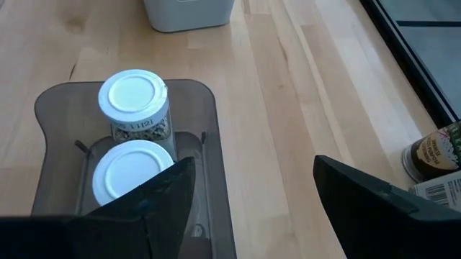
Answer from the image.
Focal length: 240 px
Which is nearer to bumping into the bottom border of the picture: the white-lidded jar at pixel (133, 91) or the lid at pixel (137, 160)?
the lid

If you slide a card upward over the picture from the bottom, which of the white-lidded jar at pixel (133, 91) or the lid at pixel (137, 160) disappears later?
the white-lidded jar

Which way, left or right, should you tell someone standing behind the camera and facing the same way to turn so the white-lidded jar at pixel (133, 91) is straight ahead?
left

